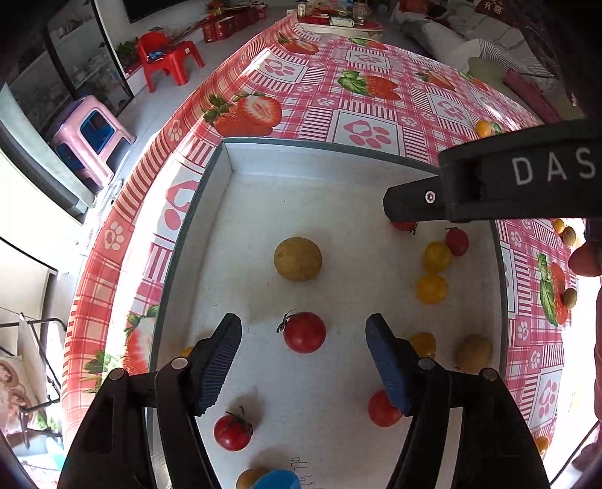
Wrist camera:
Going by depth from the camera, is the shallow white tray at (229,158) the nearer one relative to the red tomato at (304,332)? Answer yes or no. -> no
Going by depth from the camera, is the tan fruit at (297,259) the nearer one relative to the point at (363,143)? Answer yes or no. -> yes
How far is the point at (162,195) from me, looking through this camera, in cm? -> ~14.7 cm
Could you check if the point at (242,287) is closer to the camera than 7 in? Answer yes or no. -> yes
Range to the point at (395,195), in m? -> ~0.111 m
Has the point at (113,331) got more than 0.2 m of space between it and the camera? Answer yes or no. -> no
